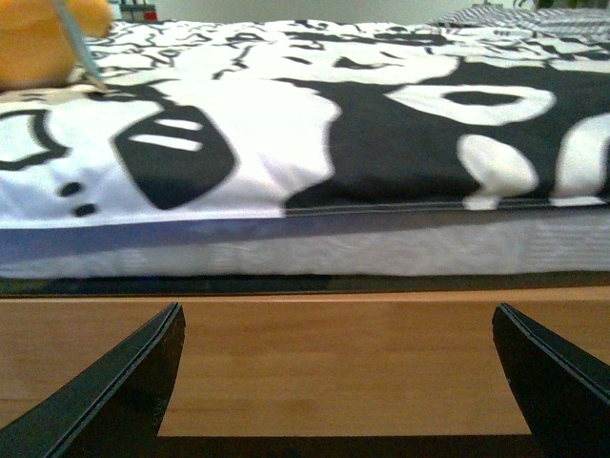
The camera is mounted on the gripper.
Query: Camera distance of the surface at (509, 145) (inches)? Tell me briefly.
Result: 9.0 in from the camera.
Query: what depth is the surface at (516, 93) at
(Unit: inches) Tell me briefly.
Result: Roughly 11.0 in from the viewpoint.
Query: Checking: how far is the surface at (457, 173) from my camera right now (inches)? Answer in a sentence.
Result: The surface at (457, 173) sits about 8.6 in away.
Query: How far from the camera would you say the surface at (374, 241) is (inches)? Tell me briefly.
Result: Approximately 9.4 in.
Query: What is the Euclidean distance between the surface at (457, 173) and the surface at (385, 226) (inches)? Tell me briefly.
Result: Best guess: 2.0 in.
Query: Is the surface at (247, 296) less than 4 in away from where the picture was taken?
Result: No.
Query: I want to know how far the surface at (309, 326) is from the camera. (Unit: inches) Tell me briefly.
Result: 9.6 in.
